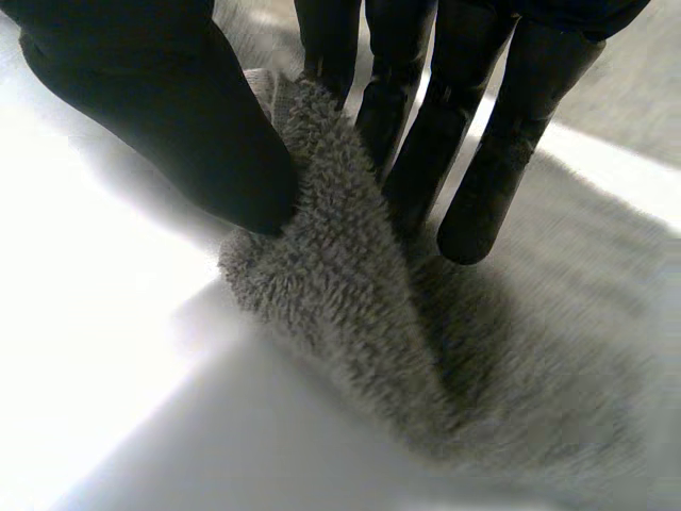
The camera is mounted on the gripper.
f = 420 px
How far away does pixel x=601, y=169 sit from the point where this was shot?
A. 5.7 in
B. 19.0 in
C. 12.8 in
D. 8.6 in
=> B
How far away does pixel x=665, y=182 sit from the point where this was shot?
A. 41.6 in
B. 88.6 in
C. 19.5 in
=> C
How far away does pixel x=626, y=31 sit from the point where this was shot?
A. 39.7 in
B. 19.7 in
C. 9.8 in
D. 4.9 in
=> B
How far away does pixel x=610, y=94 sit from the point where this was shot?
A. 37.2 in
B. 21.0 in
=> B
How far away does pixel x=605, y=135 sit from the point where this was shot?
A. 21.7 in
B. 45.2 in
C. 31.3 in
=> A
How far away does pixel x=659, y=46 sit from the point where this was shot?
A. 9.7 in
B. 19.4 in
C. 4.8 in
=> B
